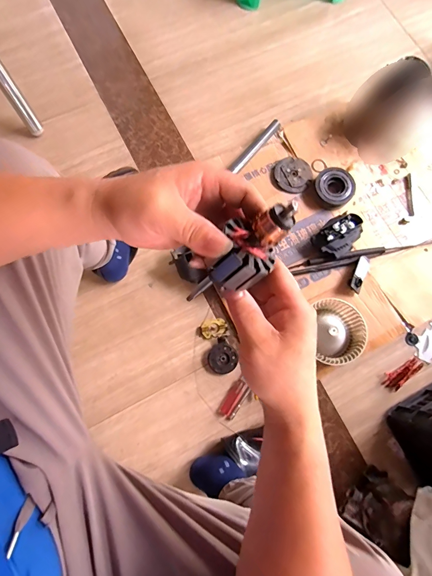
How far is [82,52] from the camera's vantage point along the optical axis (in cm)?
100.4

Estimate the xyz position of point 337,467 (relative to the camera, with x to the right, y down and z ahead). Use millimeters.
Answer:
(277, 409, 730)

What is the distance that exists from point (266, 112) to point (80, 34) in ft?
2.17

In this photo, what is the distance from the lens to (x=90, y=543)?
1.155 ft

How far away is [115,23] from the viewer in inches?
40.54

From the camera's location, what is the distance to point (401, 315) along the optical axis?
2.555 feet

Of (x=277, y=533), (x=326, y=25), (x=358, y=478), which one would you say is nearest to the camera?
(x=277, y=533)

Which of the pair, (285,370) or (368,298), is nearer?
(285,370)

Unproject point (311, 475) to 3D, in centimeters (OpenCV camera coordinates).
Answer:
(7.1, 14.0, 23.9)

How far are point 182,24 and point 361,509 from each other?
1412mm

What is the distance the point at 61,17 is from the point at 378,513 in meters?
1.60

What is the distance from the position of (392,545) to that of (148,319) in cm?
64.0

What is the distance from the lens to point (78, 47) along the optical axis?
100.6cm

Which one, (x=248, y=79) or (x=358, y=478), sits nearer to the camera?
(x=358, y=478)

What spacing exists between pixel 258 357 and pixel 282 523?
0.409 ft

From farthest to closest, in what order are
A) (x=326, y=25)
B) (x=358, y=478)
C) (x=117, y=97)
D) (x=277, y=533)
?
1. (x=326, y=25)
2. (x=117, y=97)
3. (x=358, y=478)
4. (x=277, y=533)

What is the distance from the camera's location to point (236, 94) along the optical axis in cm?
94.6

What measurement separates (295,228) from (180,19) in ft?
2.63

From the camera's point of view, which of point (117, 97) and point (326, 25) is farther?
point (326, 25)

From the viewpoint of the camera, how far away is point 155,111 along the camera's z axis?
91.9 cm

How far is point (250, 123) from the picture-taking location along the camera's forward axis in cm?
92.7

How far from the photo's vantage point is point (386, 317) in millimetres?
783

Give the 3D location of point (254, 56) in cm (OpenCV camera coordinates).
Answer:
(11.9, -71.8, 99.2)
